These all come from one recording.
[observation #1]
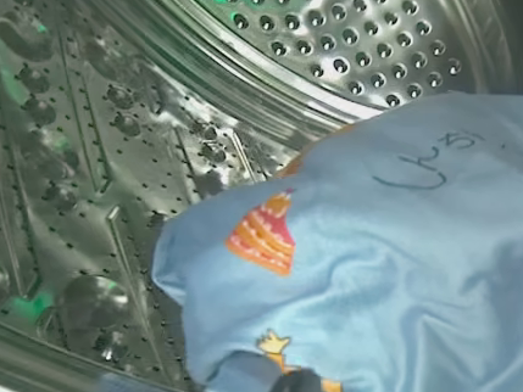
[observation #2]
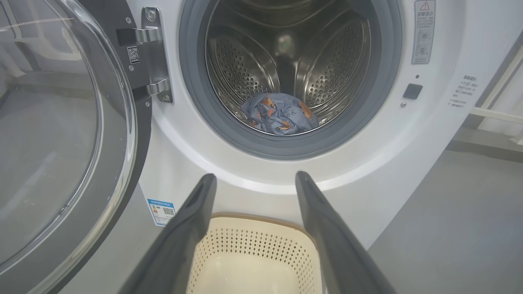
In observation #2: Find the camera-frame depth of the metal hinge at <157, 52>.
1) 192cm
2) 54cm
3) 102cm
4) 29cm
4) 29cm
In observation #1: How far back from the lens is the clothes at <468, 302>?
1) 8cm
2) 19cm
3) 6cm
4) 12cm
4) 12cm
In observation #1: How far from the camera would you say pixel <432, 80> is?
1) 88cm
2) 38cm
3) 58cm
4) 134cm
2) 38cm
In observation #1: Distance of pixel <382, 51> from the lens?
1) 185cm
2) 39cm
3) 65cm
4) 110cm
2) 39cm
